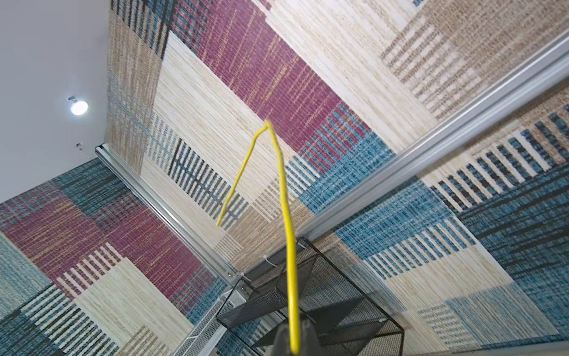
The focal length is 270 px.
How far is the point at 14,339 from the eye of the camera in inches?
22.89

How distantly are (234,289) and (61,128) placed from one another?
56.6 centimetres

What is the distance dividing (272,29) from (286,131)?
0.155 m

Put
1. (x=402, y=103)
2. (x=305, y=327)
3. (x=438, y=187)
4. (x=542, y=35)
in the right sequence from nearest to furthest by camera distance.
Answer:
(x=305, y=327)
(x=542, y=35)
(x=402, y=103)
(x=438, y=187)

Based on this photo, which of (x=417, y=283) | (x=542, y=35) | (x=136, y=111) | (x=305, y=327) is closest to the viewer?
(x=305, y=327)

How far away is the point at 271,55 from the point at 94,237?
0.660 meters

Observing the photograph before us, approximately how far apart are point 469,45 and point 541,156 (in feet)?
0.540

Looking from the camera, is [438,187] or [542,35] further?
[438,187]

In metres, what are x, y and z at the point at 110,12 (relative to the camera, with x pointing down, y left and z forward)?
(-0.298, 0.336, 0.554)

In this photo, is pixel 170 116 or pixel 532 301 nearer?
pixel 532 301

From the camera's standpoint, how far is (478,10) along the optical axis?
0.301 metres

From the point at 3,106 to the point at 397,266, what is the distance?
0.801 m

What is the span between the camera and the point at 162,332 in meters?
0.717

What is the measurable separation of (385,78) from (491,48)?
0.395ft

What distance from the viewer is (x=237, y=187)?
64.6 cm

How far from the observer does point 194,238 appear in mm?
853

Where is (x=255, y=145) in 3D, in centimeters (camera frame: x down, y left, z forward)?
(-5.9, 5.7, 55.2)

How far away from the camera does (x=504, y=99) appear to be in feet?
0.945

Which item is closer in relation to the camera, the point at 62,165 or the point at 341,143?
the point at 341,143

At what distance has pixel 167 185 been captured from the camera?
79.4 cm

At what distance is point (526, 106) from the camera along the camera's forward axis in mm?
324

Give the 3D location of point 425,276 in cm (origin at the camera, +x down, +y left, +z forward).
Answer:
(17.9, -27.5, 51.8)

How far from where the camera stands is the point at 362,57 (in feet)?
1.245
